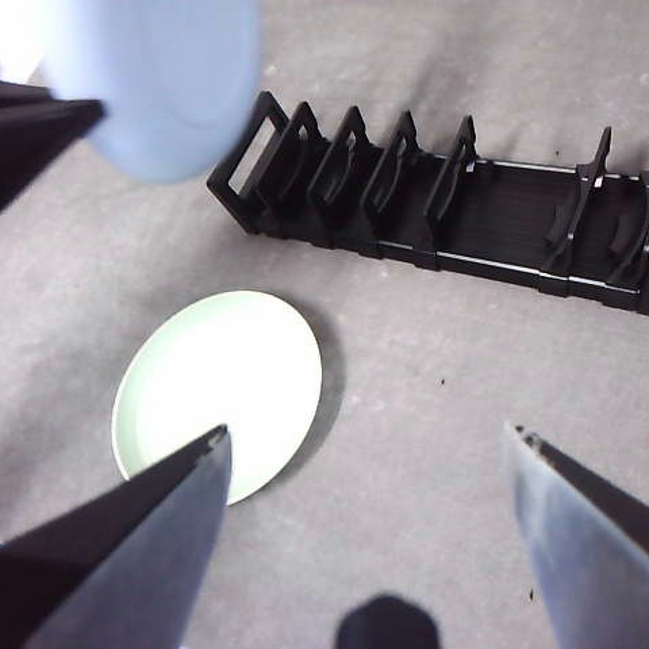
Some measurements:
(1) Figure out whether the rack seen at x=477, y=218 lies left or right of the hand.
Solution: Right.
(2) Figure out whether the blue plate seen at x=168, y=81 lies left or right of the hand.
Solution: Left.
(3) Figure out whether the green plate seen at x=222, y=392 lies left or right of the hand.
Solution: Left.
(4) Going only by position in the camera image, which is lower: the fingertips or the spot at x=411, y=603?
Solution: The spot at x=411, y=603.
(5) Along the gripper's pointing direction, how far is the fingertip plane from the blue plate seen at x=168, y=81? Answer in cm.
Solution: 28.0 centimeters.
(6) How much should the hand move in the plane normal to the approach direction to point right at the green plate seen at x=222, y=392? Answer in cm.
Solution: Left 14.0 centimeters, down 18.4 centimeters.
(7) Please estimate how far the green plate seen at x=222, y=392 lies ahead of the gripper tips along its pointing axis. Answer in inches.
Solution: 14.7 inches.
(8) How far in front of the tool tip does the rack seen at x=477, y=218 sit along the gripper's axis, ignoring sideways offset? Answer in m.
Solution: 0.418 meters.
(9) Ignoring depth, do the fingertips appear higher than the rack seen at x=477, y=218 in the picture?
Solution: No.
